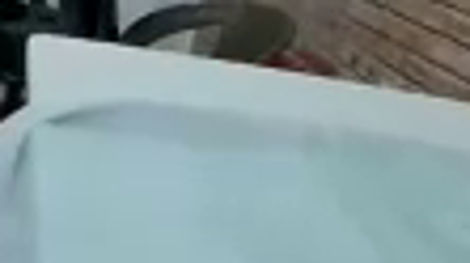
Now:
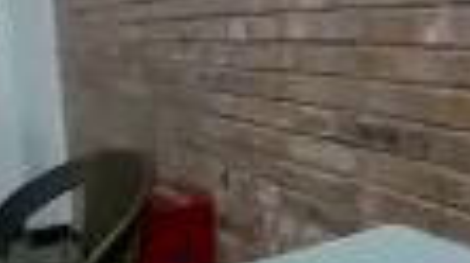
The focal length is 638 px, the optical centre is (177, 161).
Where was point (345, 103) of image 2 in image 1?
out of view
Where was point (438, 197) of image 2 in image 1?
out of view
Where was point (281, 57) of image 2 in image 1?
out of view
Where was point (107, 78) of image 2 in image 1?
out of view
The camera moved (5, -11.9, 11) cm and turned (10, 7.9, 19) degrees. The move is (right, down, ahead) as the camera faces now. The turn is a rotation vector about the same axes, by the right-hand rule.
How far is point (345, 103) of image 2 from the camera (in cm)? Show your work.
Same point in image 1: out of view, so can't triangulate
Estimated depth ≈ 112.9 cm
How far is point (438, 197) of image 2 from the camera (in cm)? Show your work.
Same point in image 1: out of view, so can't triangulate
Estimated depth ≈ 95.5 cm
